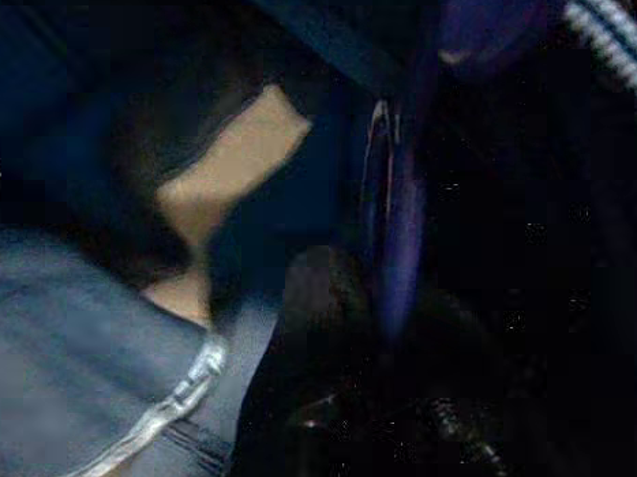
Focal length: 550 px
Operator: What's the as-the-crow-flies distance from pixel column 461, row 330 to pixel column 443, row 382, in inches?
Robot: roughly 0.3 in
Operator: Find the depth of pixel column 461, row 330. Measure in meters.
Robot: roughly 0.066 m
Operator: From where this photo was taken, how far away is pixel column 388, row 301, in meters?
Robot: roughly 0.068 m
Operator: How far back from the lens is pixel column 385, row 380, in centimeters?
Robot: roughly 6.3 cm
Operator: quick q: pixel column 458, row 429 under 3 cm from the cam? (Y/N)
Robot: N
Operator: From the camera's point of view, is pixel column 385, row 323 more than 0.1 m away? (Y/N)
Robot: N
